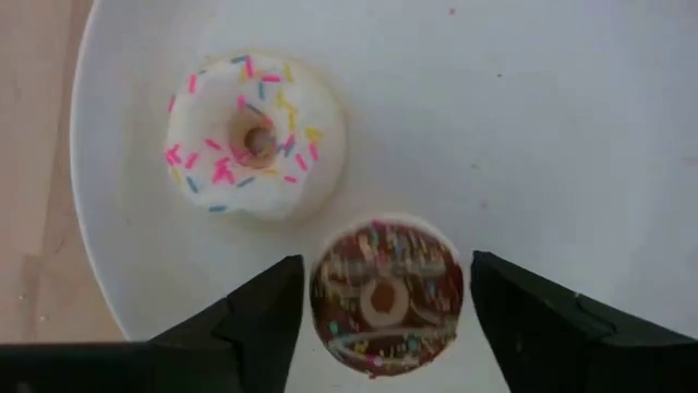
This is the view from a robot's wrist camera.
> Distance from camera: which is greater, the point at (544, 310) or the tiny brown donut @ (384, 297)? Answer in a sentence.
Of the point at (544, 310) and the tiny brown donut @ (384, 297), the camera is farther from the tiny brown donut @ (384, 297).
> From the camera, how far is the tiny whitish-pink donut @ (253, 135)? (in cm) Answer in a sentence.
The depth of the tiny whitish-pink donut @ (253, 135) is 9 cm.
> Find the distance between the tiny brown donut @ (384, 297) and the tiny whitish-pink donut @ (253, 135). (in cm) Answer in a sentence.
The vector from the tiny brown donut @ (384, 297) to the tiny whitish-pink donut @ (253, 135) has a length of 5 cm.
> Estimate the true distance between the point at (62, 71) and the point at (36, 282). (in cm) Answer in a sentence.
Measured in 3D, the distance from the point at (62, 71) to the point at (36, 282) is 8 cm.
